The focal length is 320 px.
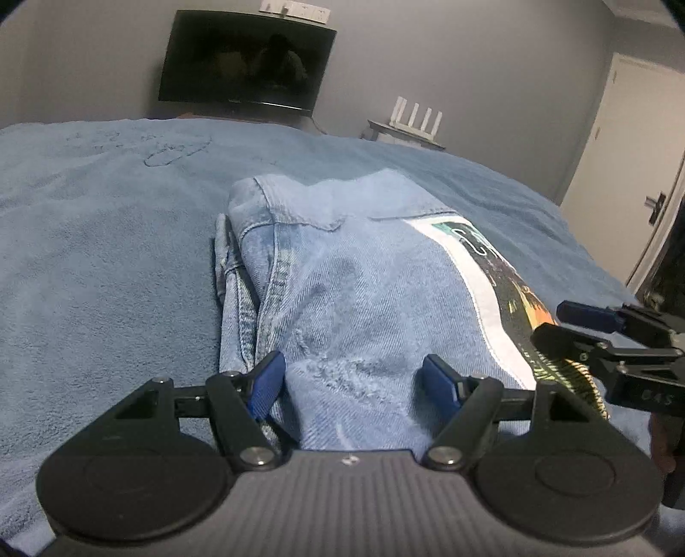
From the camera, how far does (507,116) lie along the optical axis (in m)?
1.585

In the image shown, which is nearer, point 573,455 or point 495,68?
point 573,455

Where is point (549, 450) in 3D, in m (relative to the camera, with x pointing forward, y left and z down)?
(0.055, -0.044, 0.036)

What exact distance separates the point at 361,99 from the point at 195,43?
843 millimetres

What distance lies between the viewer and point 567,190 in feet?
6.765

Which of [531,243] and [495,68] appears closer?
[531,243]

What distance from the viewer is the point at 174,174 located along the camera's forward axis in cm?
37.5

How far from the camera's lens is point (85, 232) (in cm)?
23.0

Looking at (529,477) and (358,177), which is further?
(358,177)

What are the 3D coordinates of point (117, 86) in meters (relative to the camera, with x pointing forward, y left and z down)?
(1.010, 1.133, -0.984)

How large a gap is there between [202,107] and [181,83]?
16.2 cm

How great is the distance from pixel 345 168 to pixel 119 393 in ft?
1.714

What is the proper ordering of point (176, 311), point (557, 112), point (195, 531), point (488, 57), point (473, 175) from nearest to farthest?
point (195, 531), point (176, 311), point (473, 175), point (488, 57), point (557, 112)

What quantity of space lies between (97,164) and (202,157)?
17.8 cm

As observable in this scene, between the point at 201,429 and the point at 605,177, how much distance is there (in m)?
2.673

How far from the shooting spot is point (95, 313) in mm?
167

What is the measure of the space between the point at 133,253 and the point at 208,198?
14.9cm

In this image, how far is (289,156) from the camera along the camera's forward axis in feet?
1.775

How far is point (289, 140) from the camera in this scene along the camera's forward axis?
2.000ft

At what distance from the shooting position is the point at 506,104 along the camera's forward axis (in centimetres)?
153.5

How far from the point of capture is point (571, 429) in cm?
6.0

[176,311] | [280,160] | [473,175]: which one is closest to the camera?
[176,311]

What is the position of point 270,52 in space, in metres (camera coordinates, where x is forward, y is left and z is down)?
(1.059, 0.338, -1.002)
